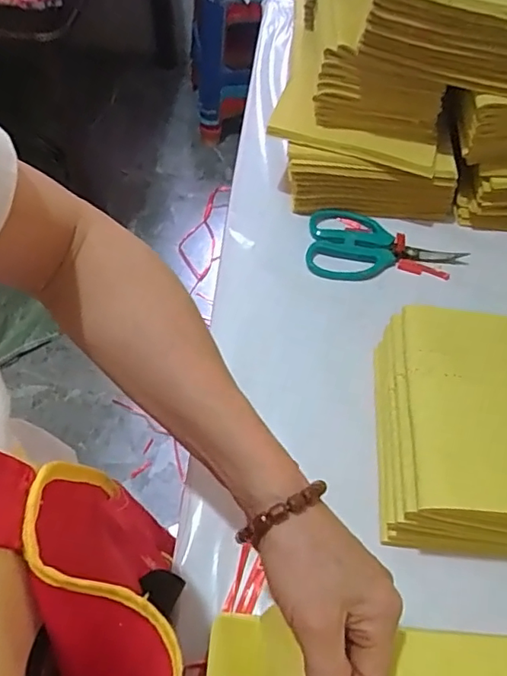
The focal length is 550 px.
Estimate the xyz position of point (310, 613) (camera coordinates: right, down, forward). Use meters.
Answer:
(0.027, 0.127, 0.253)

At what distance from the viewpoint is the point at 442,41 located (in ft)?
1.406

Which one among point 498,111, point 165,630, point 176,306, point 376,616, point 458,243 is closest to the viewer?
point 165,630

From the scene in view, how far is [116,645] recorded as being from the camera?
0.616 feet

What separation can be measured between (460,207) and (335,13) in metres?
0.237

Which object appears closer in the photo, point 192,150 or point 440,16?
point 440,16

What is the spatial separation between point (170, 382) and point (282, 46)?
63.2 centimetres

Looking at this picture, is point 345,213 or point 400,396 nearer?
point 400,396

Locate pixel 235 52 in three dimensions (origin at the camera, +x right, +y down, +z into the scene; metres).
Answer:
(-0.055, -0.893, 1.699)

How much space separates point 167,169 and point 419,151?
1564 mm

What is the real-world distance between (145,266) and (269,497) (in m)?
0.142

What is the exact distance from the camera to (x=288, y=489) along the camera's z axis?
0.275 meters

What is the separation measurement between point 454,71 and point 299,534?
0.395 meters

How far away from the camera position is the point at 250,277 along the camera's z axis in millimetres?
522

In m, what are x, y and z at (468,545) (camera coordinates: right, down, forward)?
(0.150, 0.144, 0.377)

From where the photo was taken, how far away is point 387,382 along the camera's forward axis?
0.414m

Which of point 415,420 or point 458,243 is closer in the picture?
point 415,420

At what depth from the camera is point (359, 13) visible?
54.9cm

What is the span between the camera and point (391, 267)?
524mm

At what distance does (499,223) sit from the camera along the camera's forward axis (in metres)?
0.552

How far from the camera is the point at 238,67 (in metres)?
1.742

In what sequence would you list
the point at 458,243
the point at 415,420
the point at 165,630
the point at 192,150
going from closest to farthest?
the point at 165,630, the point at 415,420, the point at 458,243, the point at 192,150
